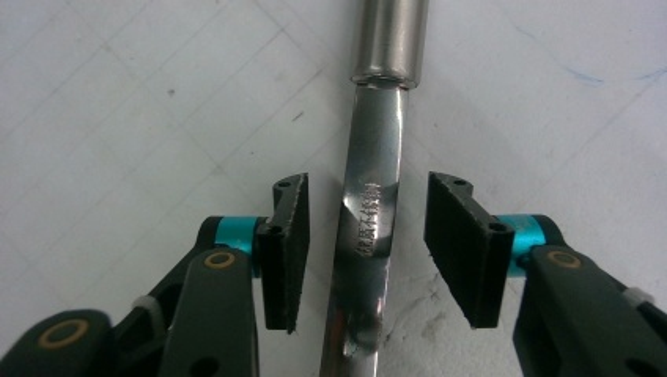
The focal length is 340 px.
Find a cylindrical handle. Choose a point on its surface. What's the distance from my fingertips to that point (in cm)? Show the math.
Where the fingertips would meet: at (360, 208), depth ≈ 11.2 cm
Cylindrical handle: at (392, 19), depth ≈ 10.1 cm
Ahead = object depth - fingertip depth = 10.1 - 11.2 = -1.1 cm
Right of the fingertips ≈ 0.9 cm
Down from the fingertips ≈ -5.7 cm
Total distance = √(ahead² + right² + down²) = √((-1.1)² + 0.9² + (-5.7)²) = 5.9 cm
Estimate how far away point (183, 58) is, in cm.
11.5
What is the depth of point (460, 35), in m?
0.113
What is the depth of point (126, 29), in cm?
11.6
